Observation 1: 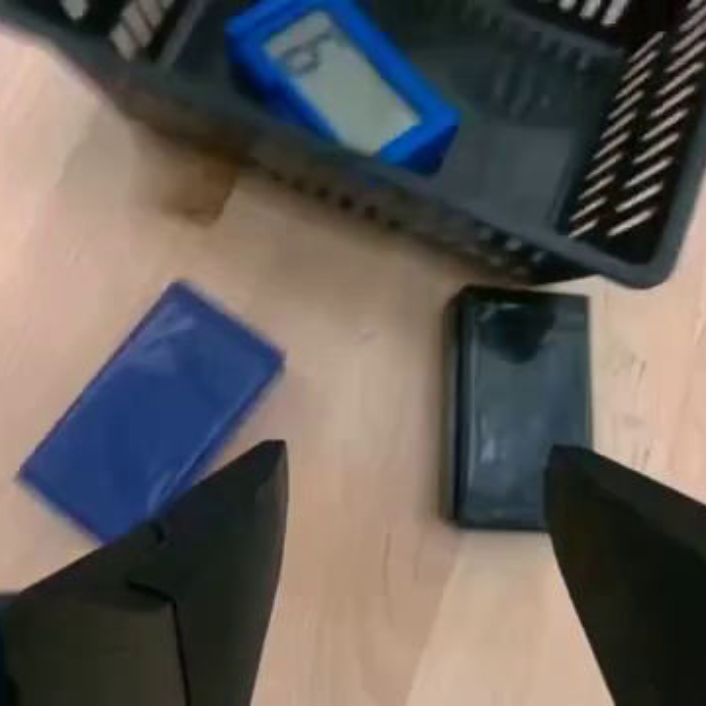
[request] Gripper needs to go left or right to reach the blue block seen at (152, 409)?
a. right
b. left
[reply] b.
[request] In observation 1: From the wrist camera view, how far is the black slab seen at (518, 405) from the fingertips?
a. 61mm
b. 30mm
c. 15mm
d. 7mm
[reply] a.
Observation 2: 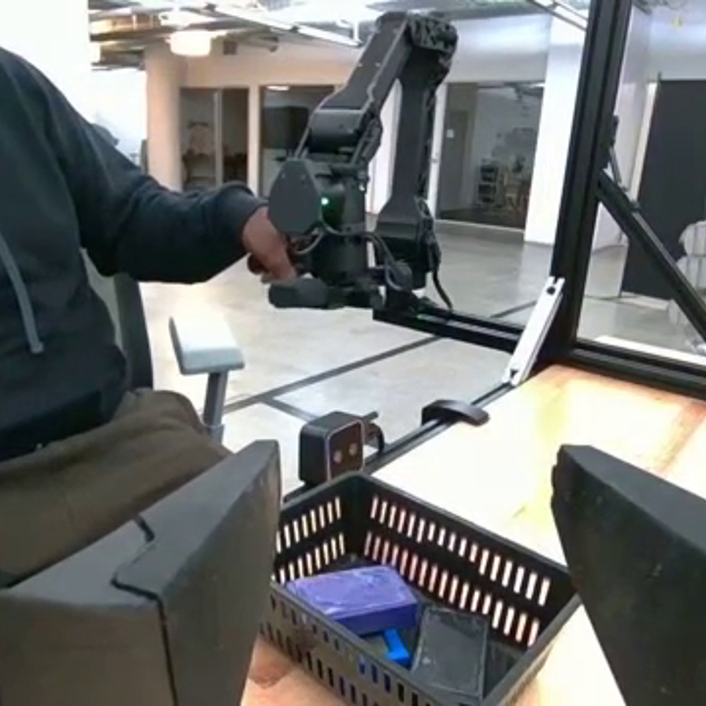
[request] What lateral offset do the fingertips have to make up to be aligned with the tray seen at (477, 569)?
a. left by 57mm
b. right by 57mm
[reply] b.
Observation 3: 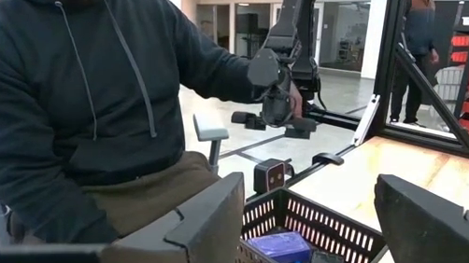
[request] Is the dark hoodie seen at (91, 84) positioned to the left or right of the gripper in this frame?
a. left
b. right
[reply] a.
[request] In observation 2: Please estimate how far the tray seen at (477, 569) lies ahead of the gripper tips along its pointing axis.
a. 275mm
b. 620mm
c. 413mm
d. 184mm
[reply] d.
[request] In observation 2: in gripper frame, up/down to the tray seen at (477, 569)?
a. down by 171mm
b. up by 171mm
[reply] a.
